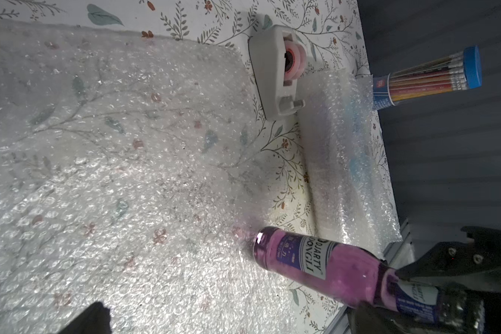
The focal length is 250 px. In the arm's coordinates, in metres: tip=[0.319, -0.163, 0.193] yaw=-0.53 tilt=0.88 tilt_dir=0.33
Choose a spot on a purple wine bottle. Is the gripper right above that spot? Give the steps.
Purple wine bottle: pixel (334, 267)
Spot straight below the gripper: (110, 255)
Offset right in the picture: about 0.168 m
Offset up in the picture: about -0.012 m
Picture right, in the arm's axes = (cos(yaw), sin(yaw)) = (cos(-0.53), sin(-0.53)) = (0.863, -0.506)
Picture up, in the arm's axes = (-sin(yaw), cos(yaw)) = (0.506, 0.863)
Move = offset right * picture right + offset up * picture up = 0.168 * (0.863, -0.506) + (-0.012) * (0.506, 0.863) = (0.139, -0.095) m
Target = tip + move = (0.319, -0.163) + (0.139, -0.095) = (0.458, -0.258) m
Length of the move = sqrt(0.139^2 + (-0.095)^2) = 0.168 m
Lined up (within 0.02 m)? 0.168 >= 0.02, so no
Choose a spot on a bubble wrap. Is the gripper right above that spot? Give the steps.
Bubble wrap: pixel (90, 127)
Spot straight below the gripper: (110, 255)
Offset right in the picture: about -0.024 m
Offset up in the picture: about 0.109 m
Picture right, in the arm's axes = (cos(yaw), sin(yaw)) = (cos(-0.53), sin(-0.53)) = (0.863, -0.506)
Picture up, in the arm's axes = (-sin(yaw), cos(yaw)) = (0.506, 0.863)
Move = offset right * picture right + offset up * picture up = -0.024 * (0.863, -0.506) + 0.109 * (0.506, 0.863) = (0.034, 0.106) m
Target = tip + move = (0.319, -0.163) + (0.034, 0.106) = (0.353, -0.057) m
Length of the move = sqrt(0.034^2 + 0.106^2) = 0.111 m
Lined up (within 0.02 m)? 0.111 >= 0.02, so no
